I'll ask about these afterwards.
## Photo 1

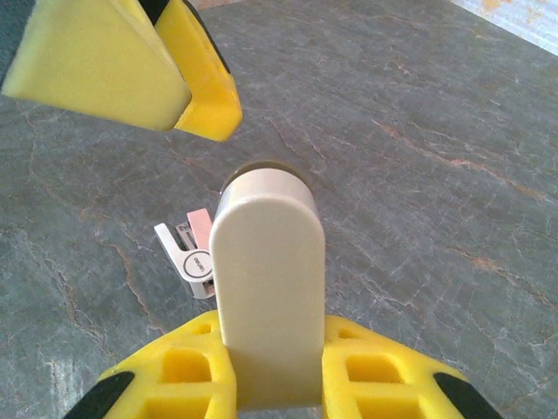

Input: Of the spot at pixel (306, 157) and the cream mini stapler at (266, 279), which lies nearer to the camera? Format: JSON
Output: {"result": "cream mini stapler at (266, 279)"}
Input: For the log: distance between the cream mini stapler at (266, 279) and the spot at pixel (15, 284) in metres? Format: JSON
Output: {"result_m": 0.269}
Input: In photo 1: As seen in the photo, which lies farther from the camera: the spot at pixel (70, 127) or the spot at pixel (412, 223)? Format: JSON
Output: {"result": "spot at pixel (70, 127)"}
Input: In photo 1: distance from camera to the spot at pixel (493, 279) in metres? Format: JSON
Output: {"result_m": 0.254}
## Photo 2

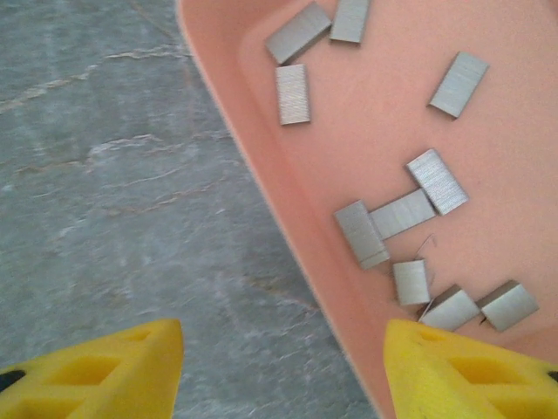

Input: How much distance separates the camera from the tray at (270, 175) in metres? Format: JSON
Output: {"result_m": 0.118}
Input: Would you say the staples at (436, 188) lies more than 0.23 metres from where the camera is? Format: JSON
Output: {"result": false}
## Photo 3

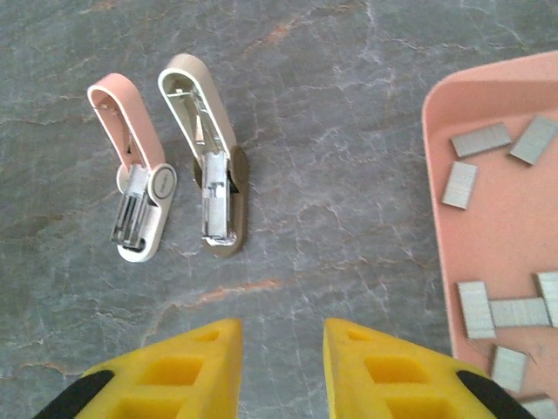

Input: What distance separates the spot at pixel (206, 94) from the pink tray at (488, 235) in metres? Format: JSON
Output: {"result_m": 0.160}
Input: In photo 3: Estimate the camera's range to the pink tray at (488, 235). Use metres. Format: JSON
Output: {"result_m": 0.174}
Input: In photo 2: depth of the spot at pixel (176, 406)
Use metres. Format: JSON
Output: {"result_m": 0.162}
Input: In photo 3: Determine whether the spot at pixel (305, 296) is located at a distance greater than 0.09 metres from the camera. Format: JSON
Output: {"result": true}
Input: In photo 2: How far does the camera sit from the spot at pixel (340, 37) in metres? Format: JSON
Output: {"result_m": 0.139}
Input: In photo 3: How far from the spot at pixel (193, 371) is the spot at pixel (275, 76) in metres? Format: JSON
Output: {"result_m": 0.199}
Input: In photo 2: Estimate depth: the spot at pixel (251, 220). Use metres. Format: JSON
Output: {"result_m": 0.153}
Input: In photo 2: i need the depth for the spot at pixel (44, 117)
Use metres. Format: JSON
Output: {"result_m": 0.166}
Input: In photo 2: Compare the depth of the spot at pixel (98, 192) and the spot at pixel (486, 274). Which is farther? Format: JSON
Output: {"result": "spot at pixel (98, 192)"}
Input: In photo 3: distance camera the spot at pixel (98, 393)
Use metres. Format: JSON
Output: {"result_m": 0.057}
